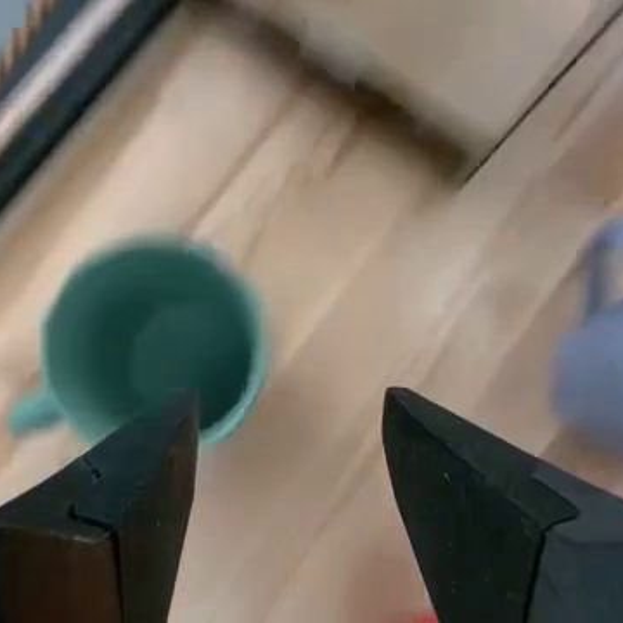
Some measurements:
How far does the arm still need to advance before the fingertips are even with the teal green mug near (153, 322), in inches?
7.5 in or so.
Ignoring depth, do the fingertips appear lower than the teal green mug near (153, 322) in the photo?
Yes.
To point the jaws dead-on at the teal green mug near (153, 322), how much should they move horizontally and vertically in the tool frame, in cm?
You'd move 6.2 cm to the left and 5.3 cm down.
